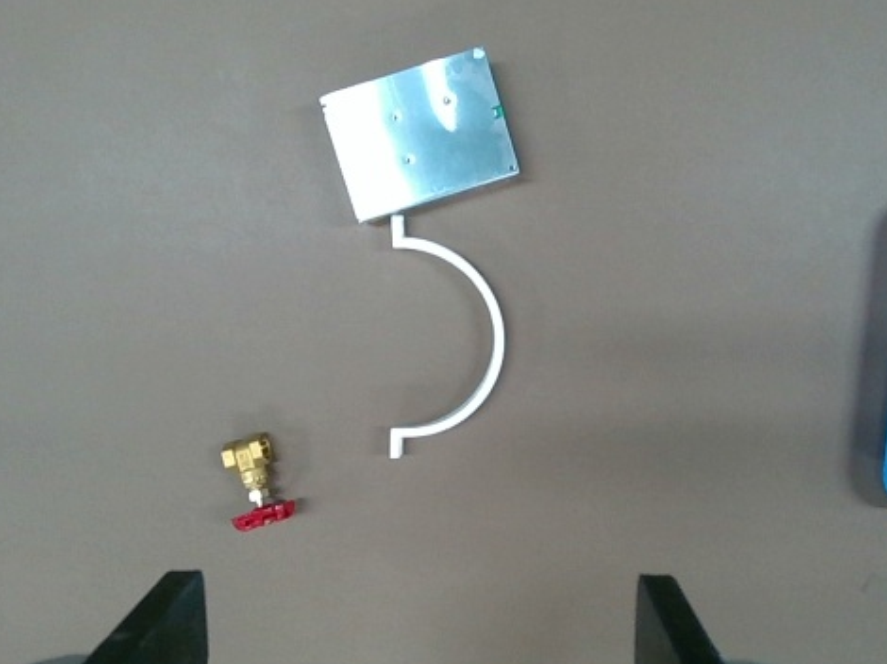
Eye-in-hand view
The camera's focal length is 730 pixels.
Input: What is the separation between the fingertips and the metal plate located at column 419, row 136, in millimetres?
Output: Roughly 448 mm.
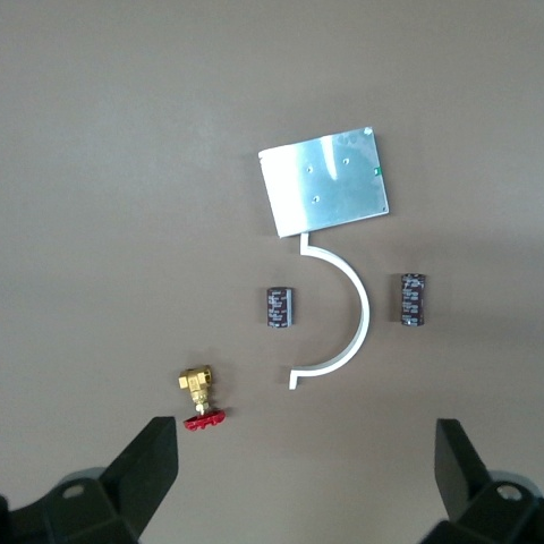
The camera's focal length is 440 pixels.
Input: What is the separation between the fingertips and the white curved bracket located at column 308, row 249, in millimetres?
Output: Roughly 373 mm.
